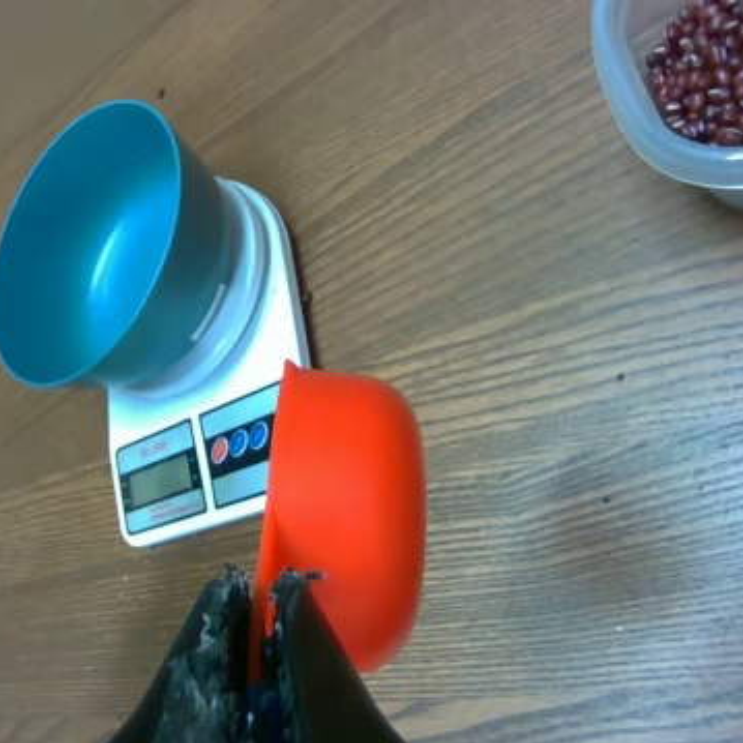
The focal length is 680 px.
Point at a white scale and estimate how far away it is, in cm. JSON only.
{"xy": [189, 417], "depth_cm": 39.6}
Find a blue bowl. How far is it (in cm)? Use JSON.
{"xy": [110, 257], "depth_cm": 44.4}
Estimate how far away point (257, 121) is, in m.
0.46
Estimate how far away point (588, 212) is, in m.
0.30
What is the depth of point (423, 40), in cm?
38.9
